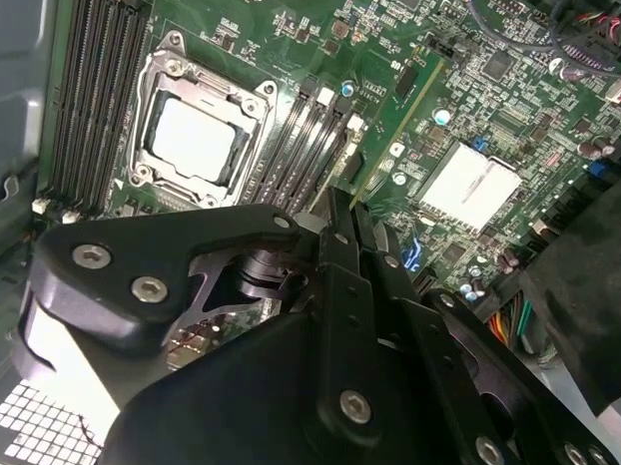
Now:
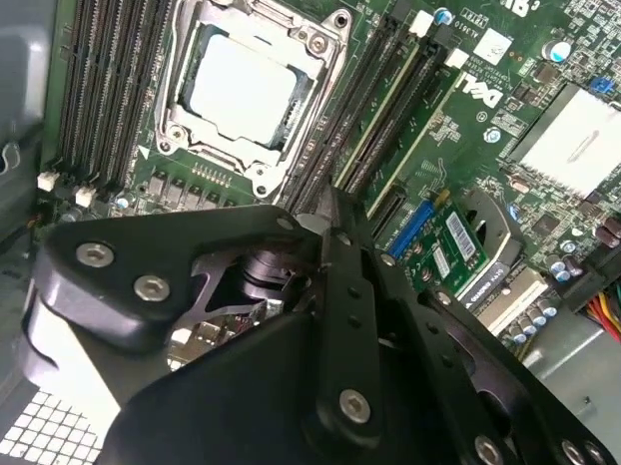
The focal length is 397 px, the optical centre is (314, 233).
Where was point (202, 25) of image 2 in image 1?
[160, 91]
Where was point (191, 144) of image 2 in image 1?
[155, 179]
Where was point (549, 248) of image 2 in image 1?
[460, 272]
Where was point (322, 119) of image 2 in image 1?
[260, 162]
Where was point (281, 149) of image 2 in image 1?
[227, 185]
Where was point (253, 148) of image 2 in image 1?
[204, 184]
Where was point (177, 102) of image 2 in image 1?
[143, 147]
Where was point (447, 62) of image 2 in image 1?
[348, 125]
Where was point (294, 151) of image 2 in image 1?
[238, 187]
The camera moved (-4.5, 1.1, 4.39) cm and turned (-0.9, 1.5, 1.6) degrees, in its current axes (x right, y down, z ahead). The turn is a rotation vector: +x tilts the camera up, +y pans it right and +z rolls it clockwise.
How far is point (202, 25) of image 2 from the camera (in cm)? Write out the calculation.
In image 1: (160, 91)
Lens distortion: small
Corrected for the turn = (160, 91) rotated by (0.9, -1.5, -1.6) degrees = (143, 87)
Shift in y = 87 - 25 = 62 px
Pixels from centre = 87 - 233 = -146 px
Depth = (focal length * move down - pixels from centre * move ahead) / shift = (397 * 1.1 - (-146) * 4.39) / 62 = (436.7 - (-640.94)) / 62 = 1077.64 / 62 = 17.4 cm
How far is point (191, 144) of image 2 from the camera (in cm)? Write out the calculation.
In image 1: (155, 179)
Lens distortion: small
Corrected for the turn = (155, 179) rotated by (0.9, -1.5, -1.6) degrees = (141, 177)
Shift in x = 141 - 191 = -50 px
Pixels from centre = 141 - 314 = -173 px
Depth = (focal length * move right - pixels from centre * move ahead) / shift = (397 * (-4.5) - (-173) * 4.39) / (-50) = (-1786.5 - (-759.47)) / (-50) = -1027.03 / (-50) = 20.5 cm
